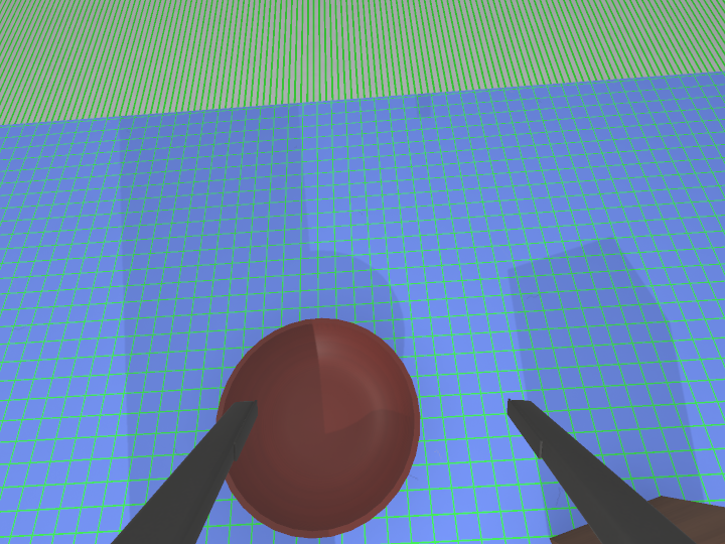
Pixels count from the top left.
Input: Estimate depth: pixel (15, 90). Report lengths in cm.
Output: Close to 146.1 centimetres.
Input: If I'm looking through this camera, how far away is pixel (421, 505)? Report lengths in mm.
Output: Around 214 millimetres.
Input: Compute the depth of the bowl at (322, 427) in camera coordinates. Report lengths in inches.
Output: 9.0 inches, roughly.
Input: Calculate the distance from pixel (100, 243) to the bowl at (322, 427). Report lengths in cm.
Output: Approximately 21.4 centimetres.
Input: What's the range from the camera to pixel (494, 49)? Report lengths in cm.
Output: About 142.9 centimetres from the camera.
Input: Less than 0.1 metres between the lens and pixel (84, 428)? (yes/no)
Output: no
